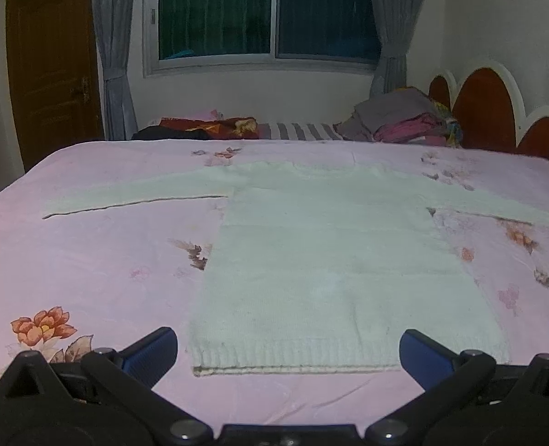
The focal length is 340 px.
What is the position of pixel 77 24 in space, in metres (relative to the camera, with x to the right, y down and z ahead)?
(-1.352, -1.378, 1.733)

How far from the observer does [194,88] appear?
2.140m

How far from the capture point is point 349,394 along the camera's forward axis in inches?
10.92

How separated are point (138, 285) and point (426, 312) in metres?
0.362

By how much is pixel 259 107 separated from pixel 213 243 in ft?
6.297

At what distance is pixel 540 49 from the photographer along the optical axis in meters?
1.055

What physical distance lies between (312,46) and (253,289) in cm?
215.2

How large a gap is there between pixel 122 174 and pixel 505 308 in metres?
0.788

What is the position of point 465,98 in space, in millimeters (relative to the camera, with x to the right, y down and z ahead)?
(1121, -772, 1703)

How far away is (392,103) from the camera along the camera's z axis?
1895 mm

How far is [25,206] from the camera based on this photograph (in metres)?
0.589

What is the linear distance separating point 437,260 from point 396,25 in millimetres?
2096

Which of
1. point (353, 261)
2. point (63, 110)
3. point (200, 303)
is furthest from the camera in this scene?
point (63, 110)

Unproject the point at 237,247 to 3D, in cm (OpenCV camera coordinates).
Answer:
(-5.2, 3.5, 48.4)

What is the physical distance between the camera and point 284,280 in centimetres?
42.2

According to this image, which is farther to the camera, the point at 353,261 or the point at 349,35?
the point at 349,35

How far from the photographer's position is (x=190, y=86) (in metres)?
2.132

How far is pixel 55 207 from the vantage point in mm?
590

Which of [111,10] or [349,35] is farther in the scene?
[349,35]

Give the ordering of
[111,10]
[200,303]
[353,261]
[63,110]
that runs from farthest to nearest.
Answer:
[63,110] → [111,10] → [353,261] → [200,303]

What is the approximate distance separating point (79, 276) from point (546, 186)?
3.727 feet

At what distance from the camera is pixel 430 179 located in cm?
74.6

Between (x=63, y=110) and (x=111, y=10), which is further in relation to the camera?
(x=63, y=110)
